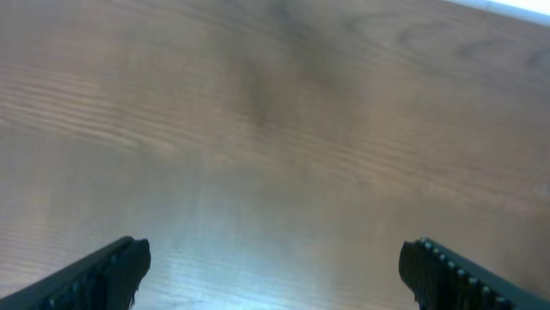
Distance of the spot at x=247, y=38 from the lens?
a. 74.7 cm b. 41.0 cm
b
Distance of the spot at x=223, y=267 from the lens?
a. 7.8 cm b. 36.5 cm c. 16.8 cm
b
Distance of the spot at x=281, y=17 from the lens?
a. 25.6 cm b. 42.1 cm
b
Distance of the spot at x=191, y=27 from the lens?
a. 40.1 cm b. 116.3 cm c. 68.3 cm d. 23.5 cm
a
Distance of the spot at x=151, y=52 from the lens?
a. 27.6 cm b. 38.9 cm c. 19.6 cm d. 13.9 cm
b
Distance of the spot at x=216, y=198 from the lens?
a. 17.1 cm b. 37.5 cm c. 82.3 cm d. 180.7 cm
b
